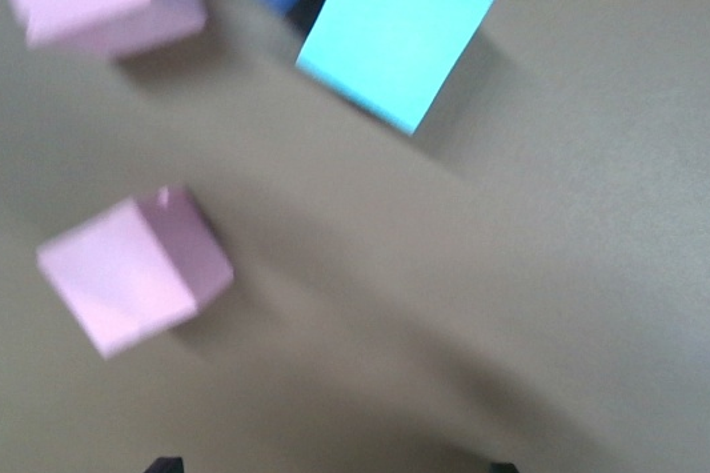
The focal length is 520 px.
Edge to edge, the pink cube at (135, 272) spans 0.08 metres.
